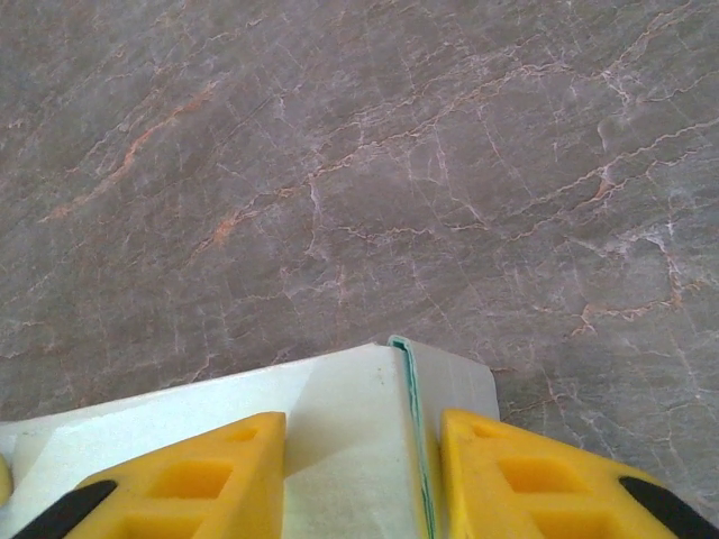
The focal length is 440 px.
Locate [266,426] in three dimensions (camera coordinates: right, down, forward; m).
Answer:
(-0.018, 0.030, 0.082)

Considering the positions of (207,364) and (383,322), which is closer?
(383,322)

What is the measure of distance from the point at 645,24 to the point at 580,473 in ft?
0.65

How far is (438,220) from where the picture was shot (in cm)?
20.2

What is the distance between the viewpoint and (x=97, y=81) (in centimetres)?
34.6

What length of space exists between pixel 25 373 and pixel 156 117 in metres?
0.20

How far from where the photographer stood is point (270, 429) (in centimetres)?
8.0

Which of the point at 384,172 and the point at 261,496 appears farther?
the point at 384,172

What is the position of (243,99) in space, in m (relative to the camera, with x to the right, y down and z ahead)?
(-0.075, -0.104, 0.273)

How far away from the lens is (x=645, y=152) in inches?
6.80

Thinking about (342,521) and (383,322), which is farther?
(383,322)

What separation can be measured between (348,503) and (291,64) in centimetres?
24.6

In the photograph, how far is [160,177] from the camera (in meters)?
0.29

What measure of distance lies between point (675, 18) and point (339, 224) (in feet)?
0.55

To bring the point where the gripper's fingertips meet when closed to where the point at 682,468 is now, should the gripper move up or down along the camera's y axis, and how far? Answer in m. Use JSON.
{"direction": "down", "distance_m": 0.033}

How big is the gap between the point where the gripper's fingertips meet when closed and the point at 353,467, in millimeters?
8

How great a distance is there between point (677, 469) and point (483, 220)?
0.11 meters

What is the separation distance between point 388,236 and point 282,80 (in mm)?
126

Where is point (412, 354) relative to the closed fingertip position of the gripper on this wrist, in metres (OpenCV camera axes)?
(0.010, -0.016, 0.003)

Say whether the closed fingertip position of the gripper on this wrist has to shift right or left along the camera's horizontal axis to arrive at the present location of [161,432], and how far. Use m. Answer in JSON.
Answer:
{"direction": "left", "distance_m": 0.053}

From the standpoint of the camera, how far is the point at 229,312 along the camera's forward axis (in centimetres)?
24.0

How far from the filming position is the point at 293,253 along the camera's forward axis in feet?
0.76

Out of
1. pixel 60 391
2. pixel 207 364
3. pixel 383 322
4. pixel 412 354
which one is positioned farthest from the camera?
pixel 60 391

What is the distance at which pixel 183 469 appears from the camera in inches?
2.81

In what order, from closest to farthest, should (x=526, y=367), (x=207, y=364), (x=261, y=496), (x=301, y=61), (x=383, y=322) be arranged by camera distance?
(x=261, y=496) → (x=526, y=367) → (x=383, y=322) → (x=207, y=364) → (x=301, y=61)

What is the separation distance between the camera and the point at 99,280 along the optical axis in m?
0.29

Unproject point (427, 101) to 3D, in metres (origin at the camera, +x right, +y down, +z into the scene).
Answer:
(0.032, -0.082, 0.218)
